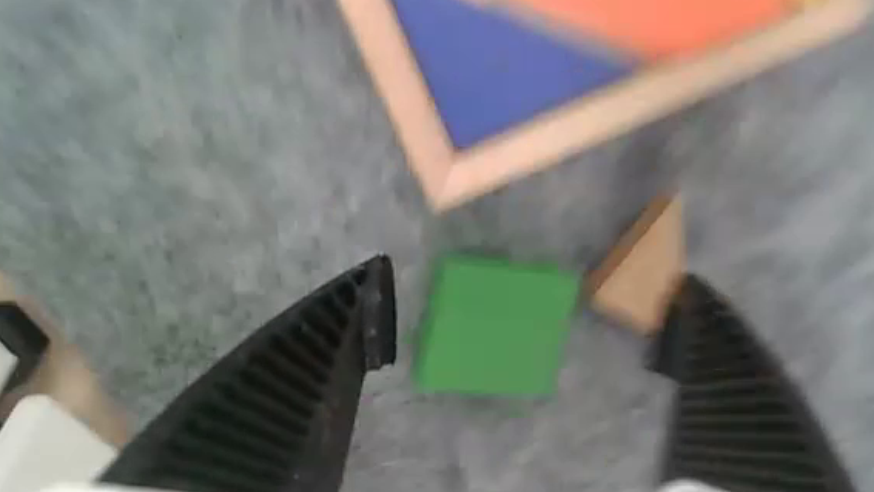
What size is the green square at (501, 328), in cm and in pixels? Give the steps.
True size ~ 3.9 cm
Edges: (423, 318), (567, 338)
Apparent size = sqrt((567 - 423)**2 + (338 - 318)**2) = 145 px
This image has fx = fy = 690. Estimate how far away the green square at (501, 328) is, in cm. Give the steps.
Depth = focal length * true size / apparent size = 690 * 3.9 / 145 = 18.6 cm
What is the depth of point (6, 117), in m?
0.149
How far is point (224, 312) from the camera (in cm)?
17.0
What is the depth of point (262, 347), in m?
0.102
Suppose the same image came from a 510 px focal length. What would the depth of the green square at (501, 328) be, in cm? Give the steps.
Depth = focal length * true size / apparent size = 510 * 3.9 / 145 = 13.7 cm
